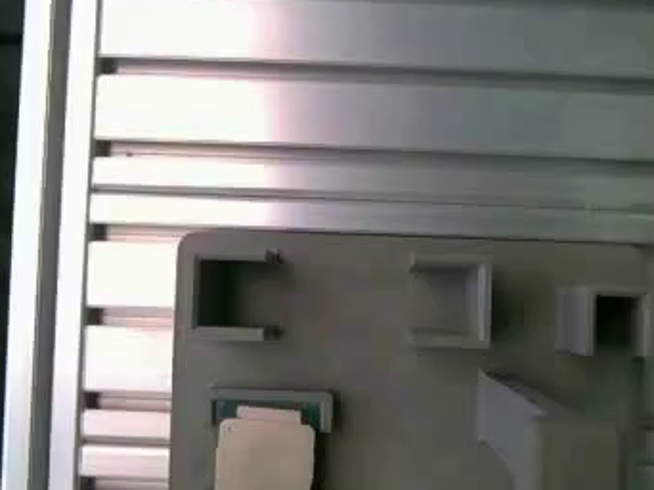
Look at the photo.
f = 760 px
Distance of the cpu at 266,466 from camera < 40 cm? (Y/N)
Y
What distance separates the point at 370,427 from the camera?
Depth: 34.7 cm.
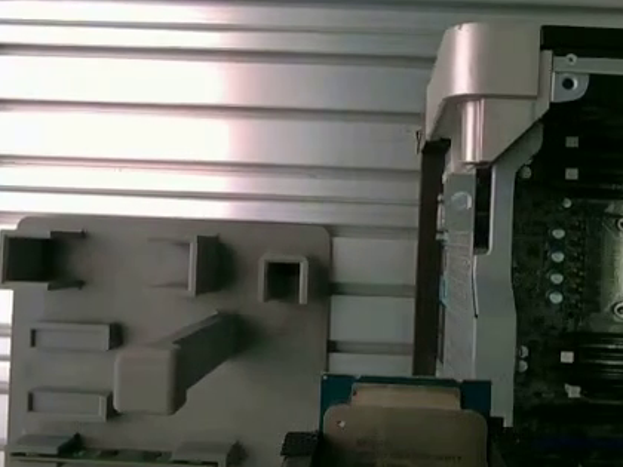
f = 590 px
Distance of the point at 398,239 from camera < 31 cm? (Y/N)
N
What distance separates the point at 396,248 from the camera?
Depth: 40.3 cm.
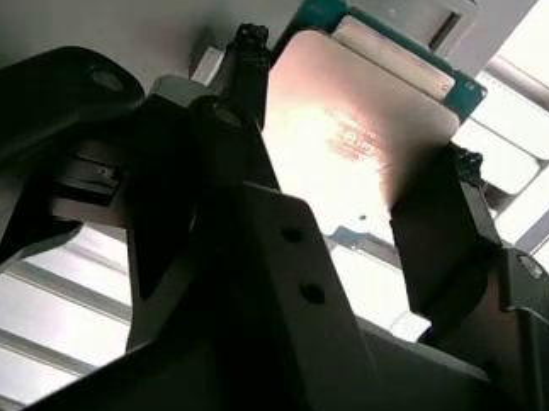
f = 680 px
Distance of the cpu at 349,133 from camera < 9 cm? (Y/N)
N
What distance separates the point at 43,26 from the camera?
Depth: 19.6 cm.
